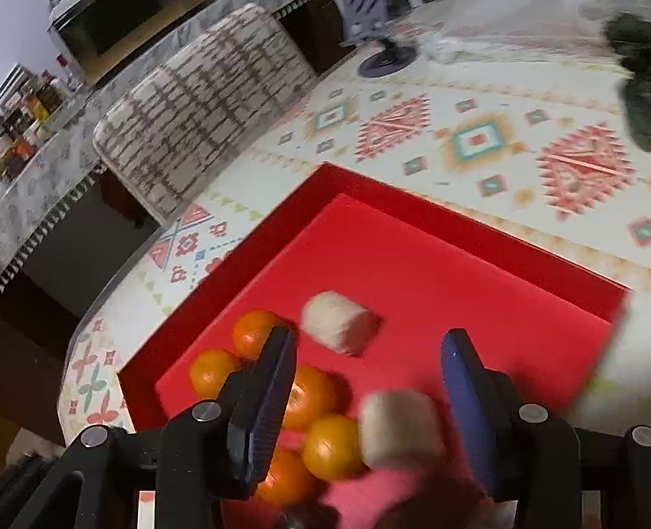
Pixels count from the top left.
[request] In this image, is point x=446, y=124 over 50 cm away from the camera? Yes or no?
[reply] No
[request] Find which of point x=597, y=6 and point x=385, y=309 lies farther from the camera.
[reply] point x=597, y=6
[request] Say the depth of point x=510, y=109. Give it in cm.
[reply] 29.1
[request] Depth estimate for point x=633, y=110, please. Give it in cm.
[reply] 19.4
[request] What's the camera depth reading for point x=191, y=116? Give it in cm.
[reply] 59.7
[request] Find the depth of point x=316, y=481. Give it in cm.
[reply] 17.3
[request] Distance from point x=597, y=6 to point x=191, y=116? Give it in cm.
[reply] 61.3
